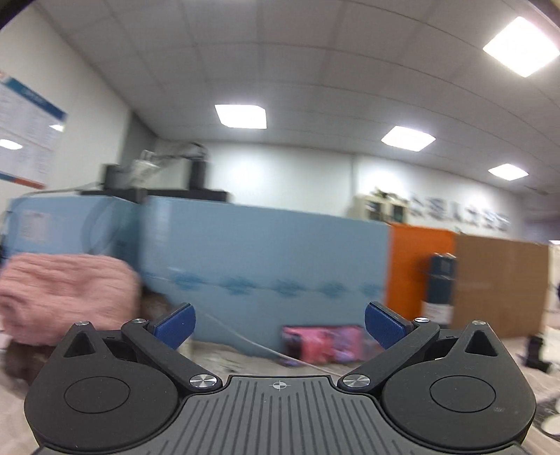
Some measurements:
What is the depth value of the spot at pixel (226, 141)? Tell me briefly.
The spot at pixel (226, 141) has a depth from the camera of 4.148 m.
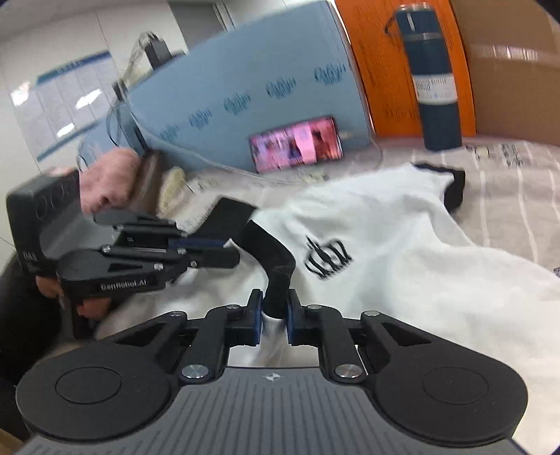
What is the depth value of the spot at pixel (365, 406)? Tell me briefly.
The spot at pixel (365, 406) has a depth from the camera of 0.044 m.
